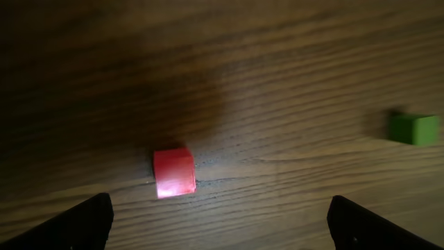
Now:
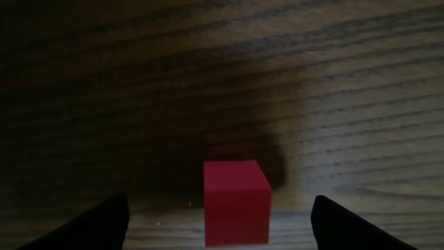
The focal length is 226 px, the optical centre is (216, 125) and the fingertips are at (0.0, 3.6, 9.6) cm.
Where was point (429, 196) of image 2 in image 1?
[296, 159]
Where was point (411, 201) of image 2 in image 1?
[287, 163]
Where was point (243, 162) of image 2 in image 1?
[177, 149]
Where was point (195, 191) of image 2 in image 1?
[149, 172]
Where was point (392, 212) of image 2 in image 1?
[277, 172]
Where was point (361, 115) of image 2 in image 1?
[247, 114]
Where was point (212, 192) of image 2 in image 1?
[159, 166]
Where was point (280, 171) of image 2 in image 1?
[204, 153]
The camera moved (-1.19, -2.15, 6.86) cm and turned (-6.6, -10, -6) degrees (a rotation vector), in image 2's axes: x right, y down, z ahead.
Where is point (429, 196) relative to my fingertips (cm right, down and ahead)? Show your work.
Match in image 1: (296, 159)
Lens distortion: small
With the camera's turn undone = (296, 159) rotated by (6.6, 10, 6) degrees = (339, 145)
Shift in x = 339 − 429 = -90 px
Pixels from centre = 339 − 216 = 123 px
Depth = (focal length × move right − pixels from centre × move ahead) ÷ shift = (226 × (-1.19) − 123 × 6.86) ÷ (-90) = (-268.94 − 843.78) ÷ (-90) = -1112.72 ÷ (-90) = 12.4 cm
Right of the camera = (x − centre x) × depth ÷ focal length = (429 − 216) × 12.4 ÷ 226 = 11.7 cm
Down from the camera = (y − centre y) × depth ÷ focal length = (196 − 125) × 12.4 ÷ 226 = 3.9 cm
From the fingertips = (right, down, depth) − fingertips = (11.7, 3.9, 12.4) − (0.0, 3.6, 9.6) = (11.7, 0.3, 2.8) cm
Between the fingers? no
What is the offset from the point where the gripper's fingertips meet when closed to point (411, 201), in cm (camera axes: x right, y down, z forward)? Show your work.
Match in image 1: (287, 163)
Lens distortion: small
With the camera's turn undone = (287, 163) rotated by (6.6, 10, 6) degrees = (328, 148)
Shift in x = 328 − 411 = -83 px
Pixels from centre = 328 − 216 = 112 px
Depth = (focal length × move right − pixels from centre × move ahead) ÷ shift = (226 × (-1.19) − 112 × 6.86) ÷ (-83) = (-268.94 − 768.32) ÷ (-83) = -1037.26 ÷ (-83) = 12.5 cm
Right of the camera = (x − centre x) × depth ÷ focal length = (411 − 216) × 12.5 ÷ 226 = 10.8 cm
Down from the camera = (y − centre y) × depth ÷ focal length = (201 − 125) × 12.5 ÷ 226 = 4.2 cm
From the fingertips = (right, down, depth) − fingertips = (10.8, 4.2, 12.5) − (0.0, 3.6, 9.6) = (10.8, 0.6, 2.9) cm
Between the fingers? no
